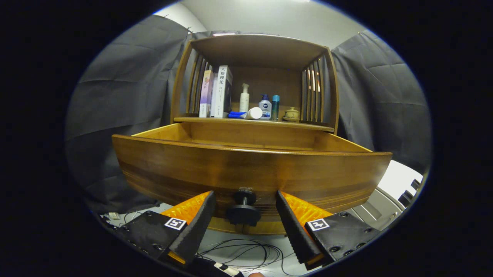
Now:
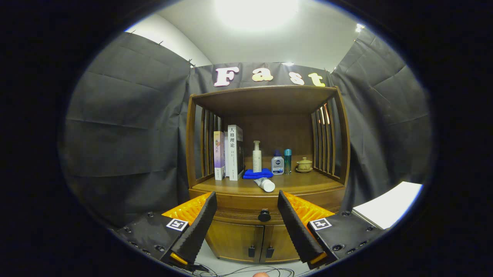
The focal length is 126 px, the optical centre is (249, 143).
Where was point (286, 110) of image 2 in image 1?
[277, 63]
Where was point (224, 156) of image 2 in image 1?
[211, 93]
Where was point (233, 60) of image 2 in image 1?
[232, 28]
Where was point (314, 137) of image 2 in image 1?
[302, 91]
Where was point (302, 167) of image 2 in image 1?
[290, 115]
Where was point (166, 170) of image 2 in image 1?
[150, 122]
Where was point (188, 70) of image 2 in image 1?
[185, 35]
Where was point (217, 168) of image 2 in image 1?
[202, 104]
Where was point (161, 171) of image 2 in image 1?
[145, 123]
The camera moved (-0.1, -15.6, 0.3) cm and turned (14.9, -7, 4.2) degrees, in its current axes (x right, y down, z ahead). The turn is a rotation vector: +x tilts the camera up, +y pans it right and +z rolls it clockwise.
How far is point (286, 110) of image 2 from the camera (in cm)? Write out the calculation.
Match in image 1: (277, 63)
Lens distortion: too large to triangulate
Depth ≈ 62.6 cm
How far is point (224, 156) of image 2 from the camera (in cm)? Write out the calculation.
Match in image 1: (211, 93)
Lens distortion: too large to triangulate
Depth ≈ 54.3 cm
